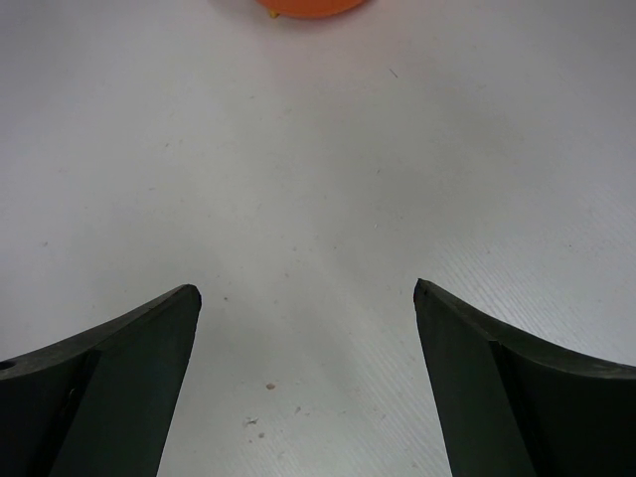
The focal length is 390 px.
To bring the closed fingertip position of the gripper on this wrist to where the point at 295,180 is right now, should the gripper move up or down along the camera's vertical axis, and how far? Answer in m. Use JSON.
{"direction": "up", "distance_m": 0.065}

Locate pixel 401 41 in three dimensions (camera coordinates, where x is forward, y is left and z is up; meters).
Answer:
(0.308, -0.065, 0.158)

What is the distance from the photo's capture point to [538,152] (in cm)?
27.7

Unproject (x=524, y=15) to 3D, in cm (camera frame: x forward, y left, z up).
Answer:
(29.8, -15.7, 17.3)

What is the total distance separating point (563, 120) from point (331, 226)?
0.183 meters

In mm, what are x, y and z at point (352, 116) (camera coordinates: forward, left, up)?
(301, -25, 96)

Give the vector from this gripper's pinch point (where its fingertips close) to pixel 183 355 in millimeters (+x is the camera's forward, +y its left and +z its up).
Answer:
(-16, 41, -19)

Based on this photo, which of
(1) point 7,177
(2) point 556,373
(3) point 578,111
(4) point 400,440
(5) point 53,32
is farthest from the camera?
(5) point 53,32

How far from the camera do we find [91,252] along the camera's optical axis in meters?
0.310

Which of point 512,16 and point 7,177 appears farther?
point 7,177

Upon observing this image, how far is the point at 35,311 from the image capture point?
12.09 inches

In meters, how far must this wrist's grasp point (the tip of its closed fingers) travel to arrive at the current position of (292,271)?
0.136

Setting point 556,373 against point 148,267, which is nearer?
point 556,373

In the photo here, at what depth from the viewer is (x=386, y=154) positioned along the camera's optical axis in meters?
0.292

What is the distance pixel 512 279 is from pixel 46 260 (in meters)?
0.355

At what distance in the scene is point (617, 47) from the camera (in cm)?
28.3

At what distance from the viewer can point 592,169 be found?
269 mm

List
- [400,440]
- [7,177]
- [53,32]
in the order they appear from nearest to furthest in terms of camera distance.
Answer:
1. [400,440]
2. [7,177]
3. [53,32]

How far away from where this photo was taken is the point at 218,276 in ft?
0.956

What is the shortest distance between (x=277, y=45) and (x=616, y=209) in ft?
0.920

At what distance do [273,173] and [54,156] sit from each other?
0.196 meters

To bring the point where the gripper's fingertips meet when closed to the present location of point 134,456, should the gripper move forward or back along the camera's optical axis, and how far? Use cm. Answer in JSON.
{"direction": "back", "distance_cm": 5.1}

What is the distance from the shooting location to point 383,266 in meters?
0.276

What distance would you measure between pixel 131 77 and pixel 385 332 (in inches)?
11.77

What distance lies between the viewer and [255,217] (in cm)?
29.6

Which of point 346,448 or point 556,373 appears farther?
point 346,448

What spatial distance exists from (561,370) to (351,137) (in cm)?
25.3
